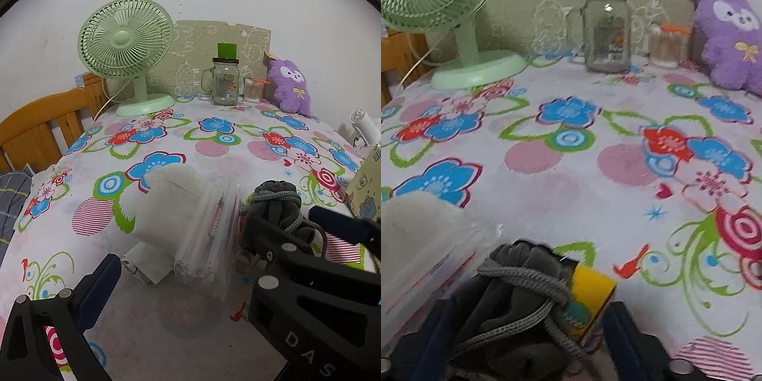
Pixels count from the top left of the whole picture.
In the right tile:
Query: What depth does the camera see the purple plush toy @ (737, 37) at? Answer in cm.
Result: 40.5
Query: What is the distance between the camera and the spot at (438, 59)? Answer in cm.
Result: 59.0
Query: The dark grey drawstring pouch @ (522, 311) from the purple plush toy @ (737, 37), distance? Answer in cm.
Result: 52.7
